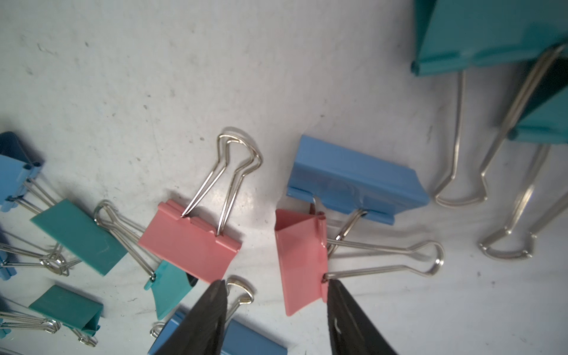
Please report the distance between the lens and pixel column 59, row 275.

17.2 cm

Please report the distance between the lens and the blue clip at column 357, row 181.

7.8 cm

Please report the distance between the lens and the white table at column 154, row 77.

9.0 cm

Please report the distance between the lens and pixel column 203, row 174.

10.6 cm

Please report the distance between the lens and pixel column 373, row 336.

6.2 cm

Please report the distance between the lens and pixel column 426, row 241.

9.9 cm

